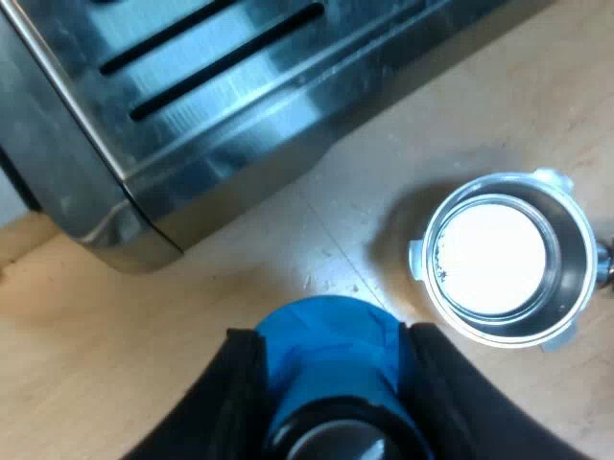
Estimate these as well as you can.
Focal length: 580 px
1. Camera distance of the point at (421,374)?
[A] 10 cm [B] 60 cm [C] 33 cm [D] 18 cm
A
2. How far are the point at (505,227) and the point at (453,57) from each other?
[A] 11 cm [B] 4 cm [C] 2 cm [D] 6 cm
D
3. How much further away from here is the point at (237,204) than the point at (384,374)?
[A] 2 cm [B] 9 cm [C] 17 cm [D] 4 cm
B
